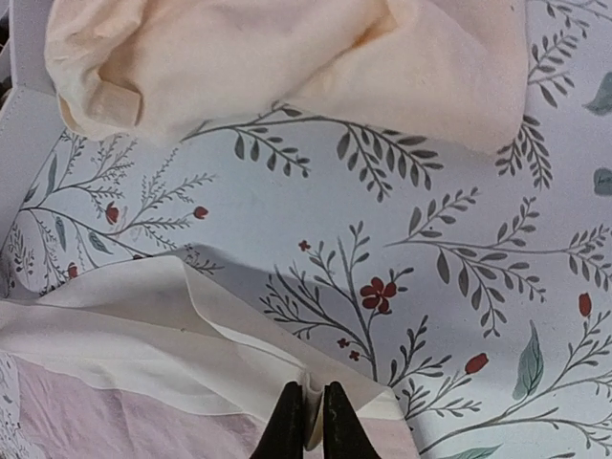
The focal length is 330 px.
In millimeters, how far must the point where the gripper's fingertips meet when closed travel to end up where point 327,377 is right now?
26

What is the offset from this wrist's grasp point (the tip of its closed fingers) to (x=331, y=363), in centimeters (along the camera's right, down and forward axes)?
(0.8, 0.1, 2.6)

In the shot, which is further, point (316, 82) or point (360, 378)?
point (360, 378)

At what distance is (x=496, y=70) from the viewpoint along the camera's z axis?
9.0 cm

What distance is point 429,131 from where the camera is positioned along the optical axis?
0.095 metres

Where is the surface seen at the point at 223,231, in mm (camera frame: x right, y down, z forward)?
(-35, 2, 131)

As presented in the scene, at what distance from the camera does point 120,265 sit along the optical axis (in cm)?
14.8

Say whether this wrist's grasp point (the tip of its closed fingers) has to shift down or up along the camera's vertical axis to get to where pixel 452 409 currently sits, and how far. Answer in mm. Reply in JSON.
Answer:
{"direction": "down", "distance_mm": 20}

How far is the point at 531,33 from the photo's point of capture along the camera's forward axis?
0.314 ft

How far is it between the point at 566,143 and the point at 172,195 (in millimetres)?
166

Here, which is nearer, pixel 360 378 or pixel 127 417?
pixel 360 378

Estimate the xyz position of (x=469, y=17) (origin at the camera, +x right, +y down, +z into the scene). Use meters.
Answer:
(0.062, -0.080, 0.096)

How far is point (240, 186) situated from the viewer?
129 millimetres

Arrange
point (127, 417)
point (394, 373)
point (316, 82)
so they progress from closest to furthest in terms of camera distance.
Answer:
1. point (316, 82)
2. point (394, 373)
3. point (127, 417)

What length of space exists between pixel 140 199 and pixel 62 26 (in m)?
0.088

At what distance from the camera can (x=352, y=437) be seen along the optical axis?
62mm

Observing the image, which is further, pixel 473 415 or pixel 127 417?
pixel 127 417

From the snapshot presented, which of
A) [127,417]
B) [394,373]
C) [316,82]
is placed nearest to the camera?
[316,82]

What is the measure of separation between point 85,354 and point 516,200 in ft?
0.766

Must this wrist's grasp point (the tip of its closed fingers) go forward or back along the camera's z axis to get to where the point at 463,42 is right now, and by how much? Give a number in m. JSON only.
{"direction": "back", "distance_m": 0.018}

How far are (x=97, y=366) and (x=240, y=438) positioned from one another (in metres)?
0.099

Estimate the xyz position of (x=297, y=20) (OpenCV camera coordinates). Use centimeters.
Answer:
(-0.3, -5.6, 7.6)

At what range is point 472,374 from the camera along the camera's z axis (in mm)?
105

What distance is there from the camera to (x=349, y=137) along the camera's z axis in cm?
11.7

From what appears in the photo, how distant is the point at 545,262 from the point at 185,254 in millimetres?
146

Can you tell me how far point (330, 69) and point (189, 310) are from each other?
0.112 m

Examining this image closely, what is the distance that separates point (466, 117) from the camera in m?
0.085
